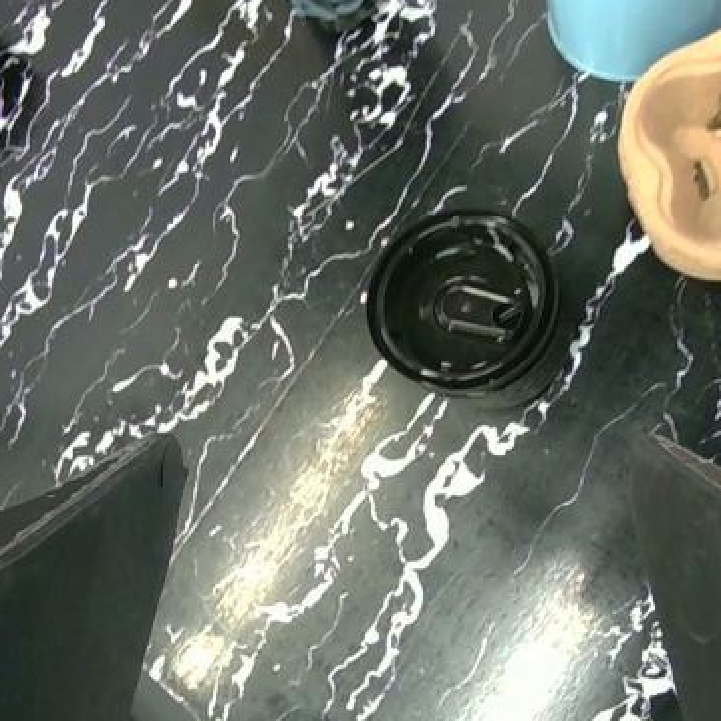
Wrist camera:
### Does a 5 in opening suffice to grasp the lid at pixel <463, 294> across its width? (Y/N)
Y

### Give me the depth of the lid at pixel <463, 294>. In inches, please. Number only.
14.7

